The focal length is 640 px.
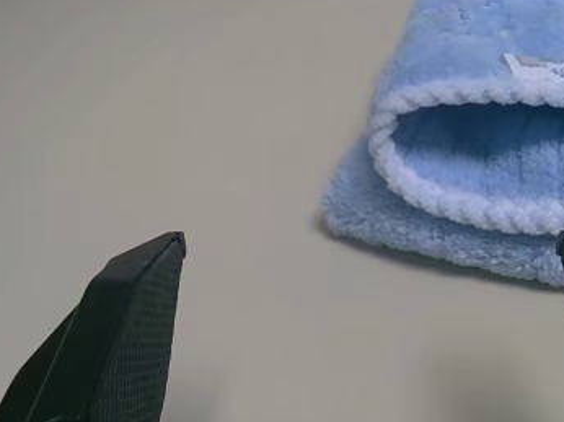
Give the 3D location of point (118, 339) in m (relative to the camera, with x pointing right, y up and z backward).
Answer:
(-0.023, -0.018, -0.091)

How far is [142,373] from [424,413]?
106mm

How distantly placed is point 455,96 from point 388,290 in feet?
0.237

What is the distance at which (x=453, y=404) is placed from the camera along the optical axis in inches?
7.17

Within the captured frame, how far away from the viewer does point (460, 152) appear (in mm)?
197

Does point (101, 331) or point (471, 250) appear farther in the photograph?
point (471, 250)

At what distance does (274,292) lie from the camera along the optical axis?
0.234 meters

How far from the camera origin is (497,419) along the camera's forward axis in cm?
17.3

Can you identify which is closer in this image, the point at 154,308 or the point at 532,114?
the point at 154,308

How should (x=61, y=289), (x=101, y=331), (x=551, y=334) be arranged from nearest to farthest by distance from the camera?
(x=101, y=331), (x=551, y=334), (x=61, y=289)

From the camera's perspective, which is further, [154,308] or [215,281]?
[215,281]

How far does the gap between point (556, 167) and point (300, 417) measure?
10.6 centimetres

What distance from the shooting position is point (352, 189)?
0.754 feet

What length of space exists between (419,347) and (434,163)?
2.27 inches

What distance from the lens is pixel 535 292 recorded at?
20.1cm

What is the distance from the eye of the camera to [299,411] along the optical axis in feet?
0.633

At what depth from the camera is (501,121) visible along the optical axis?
0.195 metres

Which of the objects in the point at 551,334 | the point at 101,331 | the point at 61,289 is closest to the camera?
the point at 101,331

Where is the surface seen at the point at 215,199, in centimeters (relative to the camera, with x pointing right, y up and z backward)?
(-2.9, 0.5, -28.9)

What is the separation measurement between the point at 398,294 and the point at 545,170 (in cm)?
6.4

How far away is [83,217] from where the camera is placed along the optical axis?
0.998ft

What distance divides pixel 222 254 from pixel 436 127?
10.1 cm

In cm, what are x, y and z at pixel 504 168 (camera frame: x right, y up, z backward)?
(6.7, 1.3, -19.0)
